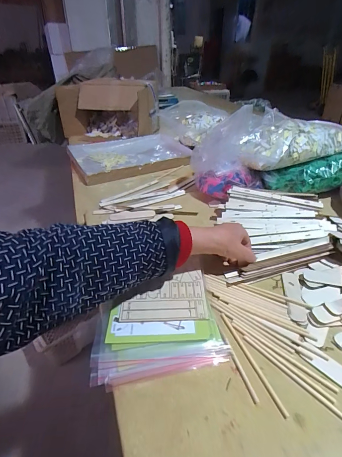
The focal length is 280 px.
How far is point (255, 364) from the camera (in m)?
0.373
